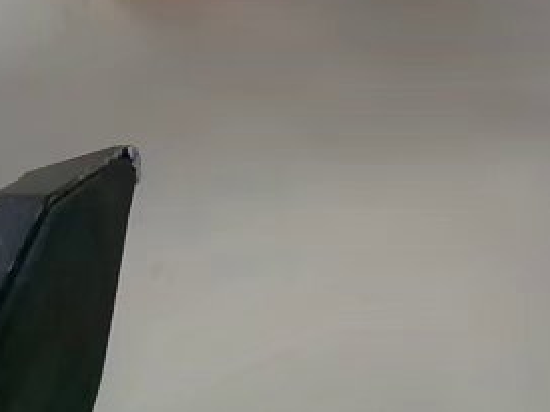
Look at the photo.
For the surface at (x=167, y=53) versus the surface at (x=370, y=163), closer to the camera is the surface at (x=370, y=163).
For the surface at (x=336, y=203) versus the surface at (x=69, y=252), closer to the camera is the surface at (x=69, y=252).
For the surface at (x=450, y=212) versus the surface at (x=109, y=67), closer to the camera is the surface at (x=450, y=212).
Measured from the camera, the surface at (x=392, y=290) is 8.5 in away.
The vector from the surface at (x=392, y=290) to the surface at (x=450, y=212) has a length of 1.2 in.
